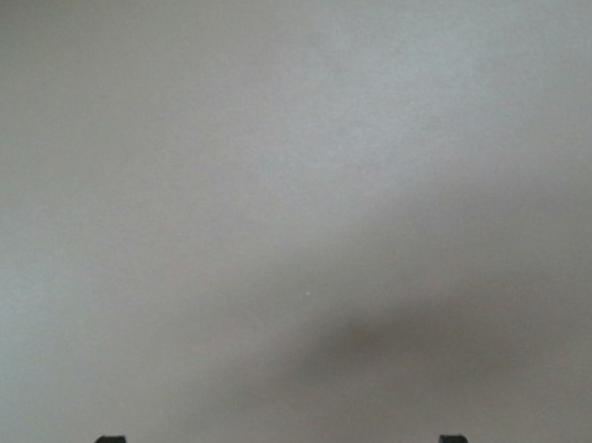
How far is the spot at pixel column 373, row 189 away from the spot at pixel column 285, row 284 (meters)? Answer in a sentence.

The distance is about 0.088 m.

Tell me the distance between the camera and the spot at pixel column 68, row 103. Report lengths in meters. Tell me briefly.

Around 0.370 m.

What's the distance between the spot at pixel column 472, row 34 and the spot at pixel column 538, row 116 (meters)? Answer in a sentence.

I get 0.064 m.

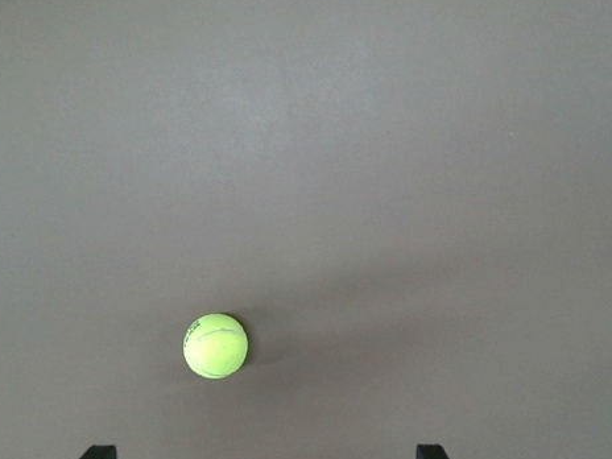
How far is the spot at pixel column 557, row 111 away from the spot at pixel column 496, row 3 (meters)? Answer in a sentence.

The distance is about 0.125 m.

Tell me the distance between the camera and the spot at pixel column 554, row 392. Report lengths in meters. Tell me briefly.

Around 0.574 m.

What's the distance between the spot at pixel column 550, row 248 and the spot at pixel column 12, row 272 (meters)? Answer in a sentence.

I get 0.586 m.

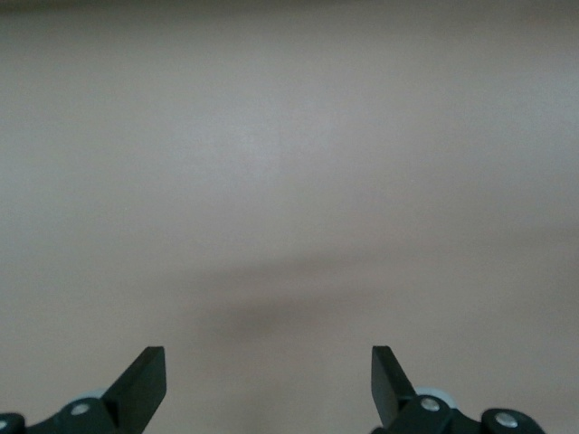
How far is the spot at pixel column 415, row 306 away from the spot at pixel column 82, row 130 (meters)? Answer in a sentence.

The distance is about 0.651 m.

Tell me the distance between the camera and the spot at pixel column 82, row 130. Report lengths in meters. Tell me briefly.

Around 0.574 m.

What's the distance between the spot at pixel column 466, row 112 and the spot at pixel column 315, row 127 (meters)? Answer in a sentence.

I get 0.265 m.

